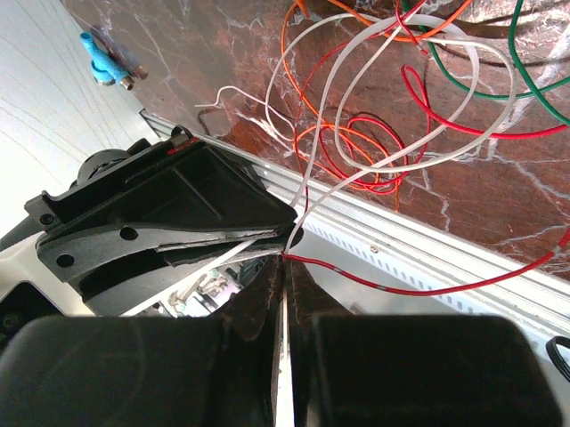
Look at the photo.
- depth check: the point at column 443, row 222 vs the point at column 170, row 56, which is farther
- the point at column 170, row 56
- Tell me the distance from the viewpoint to the point at column 359, row 151.
- roughly 27.9 cm
- At what distance from the camera does the point at column 13, row 209 appear?
- roughly 66.6 cm
- what is distance of the point at column 500, row 339 to the camera
- roughly 3.2 cm
- The point at column 434, row 84 closer than the point at column 76, row 320? (Y/N)
- N
